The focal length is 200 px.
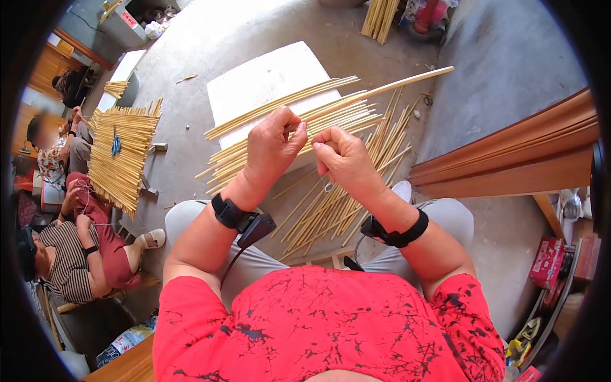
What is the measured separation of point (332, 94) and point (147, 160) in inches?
40.53

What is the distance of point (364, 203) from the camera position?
26.0cm

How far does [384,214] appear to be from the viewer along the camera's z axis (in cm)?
25.2

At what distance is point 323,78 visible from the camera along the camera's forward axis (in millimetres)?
564

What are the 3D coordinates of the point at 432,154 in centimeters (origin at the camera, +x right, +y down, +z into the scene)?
(47.6, -13.0, 62.0)

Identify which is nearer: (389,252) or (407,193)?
(389,252)

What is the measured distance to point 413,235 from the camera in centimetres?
24.7

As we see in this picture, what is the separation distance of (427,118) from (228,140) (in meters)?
0.88

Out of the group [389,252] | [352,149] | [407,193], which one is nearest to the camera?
[352,149]

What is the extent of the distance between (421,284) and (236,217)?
0.34 meters

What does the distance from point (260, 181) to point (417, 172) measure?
68.3 centimetres

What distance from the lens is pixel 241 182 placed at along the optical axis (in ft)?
0.89

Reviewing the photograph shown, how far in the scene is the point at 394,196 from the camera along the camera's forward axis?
24.9cm

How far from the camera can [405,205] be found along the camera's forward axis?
9.76 inches

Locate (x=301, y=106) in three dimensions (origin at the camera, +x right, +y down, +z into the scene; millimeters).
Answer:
(-17, -250, 561)

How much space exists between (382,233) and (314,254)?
51.5 cm

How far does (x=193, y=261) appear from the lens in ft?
0.84

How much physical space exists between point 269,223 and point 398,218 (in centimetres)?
18.9

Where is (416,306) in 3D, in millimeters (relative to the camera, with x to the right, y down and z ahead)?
(142, 153, 190)

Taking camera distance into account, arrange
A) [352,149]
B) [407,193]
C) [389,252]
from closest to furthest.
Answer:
1. [352,149]
2. [389,252]
3. [407,193]

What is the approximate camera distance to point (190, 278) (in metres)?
0.23

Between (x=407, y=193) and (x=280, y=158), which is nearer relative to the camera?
(x=280, y=158)
